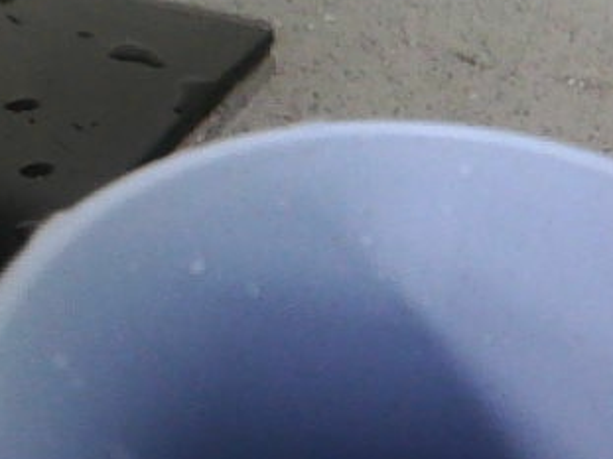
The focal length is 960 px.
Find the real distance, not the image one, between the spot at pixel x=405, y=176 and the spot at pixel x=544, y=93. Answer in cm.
That's roughly 23.8 centimeters.

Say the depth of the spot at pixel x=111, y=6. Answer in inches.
14.1 inches, roughly.

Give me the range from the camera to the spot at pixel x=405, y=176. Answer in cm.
9.7 centimeters from the camera.

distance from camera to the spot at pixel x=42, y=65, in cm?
It's about 32.7 centimeters away.

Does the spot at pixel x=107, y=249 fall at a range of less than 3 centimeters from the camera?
No

